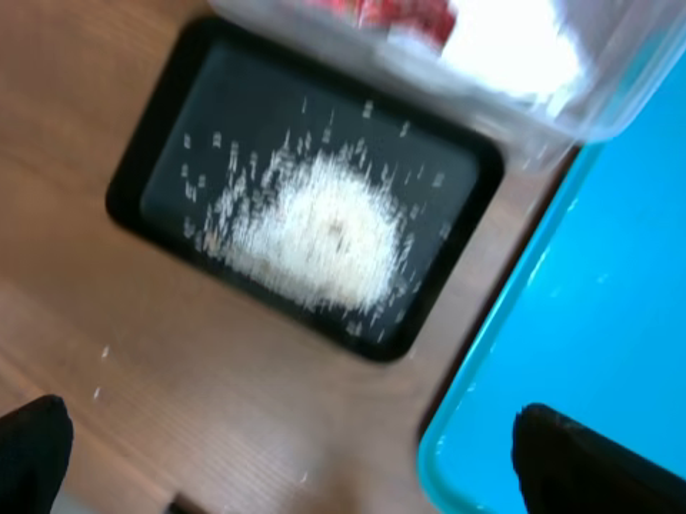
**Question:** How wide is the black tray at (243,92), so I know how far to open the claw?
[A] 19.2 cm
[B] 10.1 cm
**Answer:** A

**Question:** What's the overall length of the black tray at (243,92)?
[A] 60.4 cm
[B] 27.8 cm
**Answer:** B

